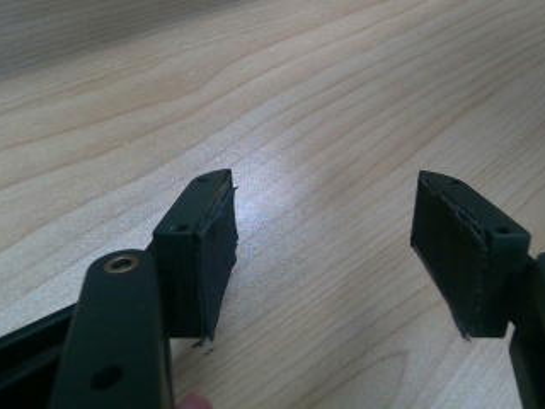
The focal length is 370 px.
The spot at pixel (84, 80) is how far from the spot at pixel (191, 372)?
a) 11 centimetres
b) 6 centimetres
a
The spot at pixel (43, 120) is how far from the spot at pixel (86, 391)?
a) 11 centimetres
b) 8 centimetres
a
The spot at pixel (416, 67) is how far from the spot at pixel (60, 184)?
a) 2 centimetres
b) 16 centimetres
c) 7 centimetres
d) 3 centimetres
b
Would the spot at pixel (84, 80) be more than 8 centimetres from the camera in this shot?
a) No
b) Yes
b
Is the distance from the camera to the spot at pixel (86, 391) smaller than the distance from the camera to the spot at pixel (60, 184)?
a) No
b) Yes
b
Is the distance from the camera to the spot at pixel (191, 372) smaller than the distance from the camera to the spot at pixel (43, 120)?
a) Yes
b) No
a
Does the spot at pixel (22, 84) appear deeper in the image than the spot at pixel (416, 67)?
a) Yes
b) No
b
